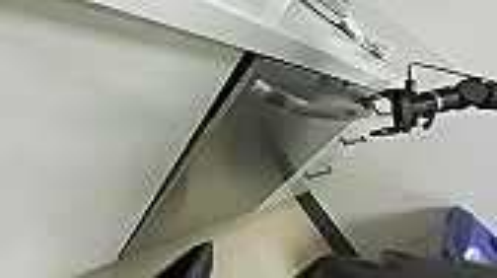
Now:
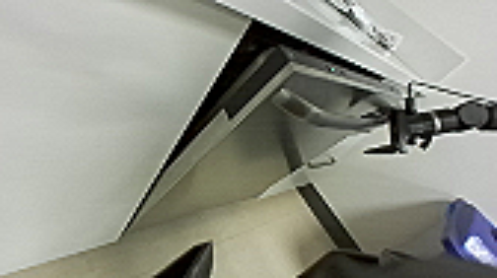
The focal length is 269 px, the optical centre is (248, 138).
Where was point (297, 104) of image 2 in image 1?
moved
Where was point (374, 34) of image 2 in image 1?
[367, 45]
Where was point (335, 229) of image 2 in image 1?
[335, 238]
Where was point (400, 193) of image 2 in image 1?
[399, 200]
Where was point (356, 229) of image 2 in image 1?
[356, 238]
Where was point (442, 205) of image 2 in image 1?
[441, 211]
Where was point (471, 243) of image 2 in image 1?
[471, 255]
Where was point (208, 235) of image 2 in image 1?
hidden
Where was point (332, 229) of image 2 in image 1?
[332, 238]
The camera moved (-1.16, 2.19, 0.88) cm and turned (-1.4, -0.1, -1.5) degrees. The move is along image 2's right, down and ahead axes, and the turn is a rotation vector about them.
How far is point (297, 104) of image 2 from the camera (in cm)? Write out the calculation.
Same point in image 1: it moved, so can't triangulate
Depth ≈ 41.6 cm
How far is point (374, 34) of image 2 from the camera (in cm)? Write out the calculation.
Same point in image 1: (367, 45)
Lens distortion: small
With the camera's turn undone = (367, 45) rotated by (1.4, 0.1, 1.5) degrees = (371, 41)
Disparity in y = 41 - 34 = 7 px, too small to triangulate
Depth ≈ 110.2 cm
